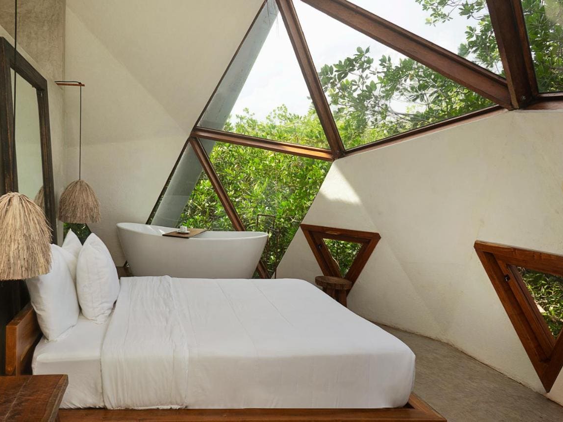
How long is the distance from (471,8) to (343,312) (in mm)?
2286

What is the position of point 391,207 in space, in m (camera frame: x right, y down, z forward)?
(1.10, -0.04, 4.64)

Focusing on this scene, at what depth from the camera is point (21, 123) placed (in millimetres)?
3192

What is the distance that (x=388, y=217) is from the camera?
4.68 meters

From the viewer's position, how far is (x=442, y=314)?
427cm

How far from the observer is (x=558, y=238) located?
3.11 meters

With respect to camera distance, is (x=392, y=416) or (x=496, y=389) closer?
(x=392, y=416)

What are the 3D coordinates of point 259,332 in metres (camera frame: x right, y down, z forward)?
(-0.13, 0.70, 2.69)

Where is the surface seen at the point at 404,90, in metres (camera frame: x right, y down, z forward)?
(1.10, -1.07, 4.13)

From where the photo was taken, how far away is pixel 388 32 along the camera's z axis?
12.4 ft

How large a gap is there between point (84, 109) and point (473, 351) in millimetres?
4748

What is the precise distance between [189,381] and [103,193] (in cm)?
411

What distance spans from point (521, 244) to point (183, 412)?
2.59 metres

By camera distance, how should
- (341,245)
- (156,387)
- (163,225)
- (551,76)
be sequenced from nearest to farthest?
(156,387) → (551,76) → (341,245) → (163,225)

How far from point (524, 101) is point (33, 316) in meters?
3.45

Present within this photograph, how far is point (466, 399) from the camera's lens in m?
3.18

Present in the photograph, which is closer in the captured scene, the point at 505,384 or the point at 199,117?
the point at 505,384

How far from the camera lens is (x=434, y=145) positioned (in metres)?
4.07

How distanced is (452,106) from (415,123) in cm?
45

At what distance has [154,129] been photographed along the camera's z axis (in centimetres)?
590

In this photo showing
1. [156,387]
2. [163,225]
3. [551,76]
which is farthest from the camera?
[163,225]

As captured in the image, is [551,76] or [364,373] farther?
[551,76]

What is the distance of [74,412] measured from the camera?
2.22 meters
